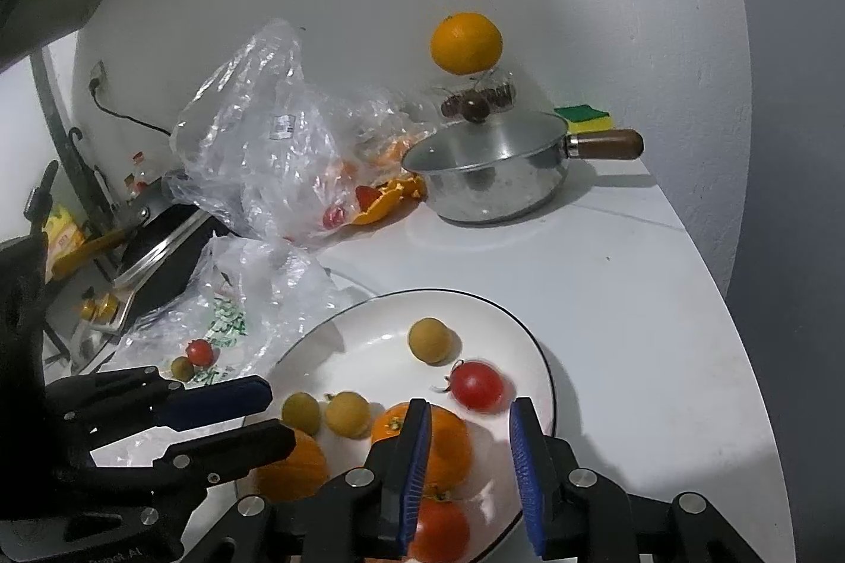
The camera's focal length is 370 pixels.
Ignore everything else; how wide is the small tomato?
Answer:
0.028 meters.
I'd like the distance from the camera to the small tomato.
Answer:
0.170 meters.
Any idea how far the white plate @ (523, 340) is from the small tomato @ (475, 386)?
Answer:
0.033 meters.
The white plate is how far from the camera?
Answer:
0.181 meters.
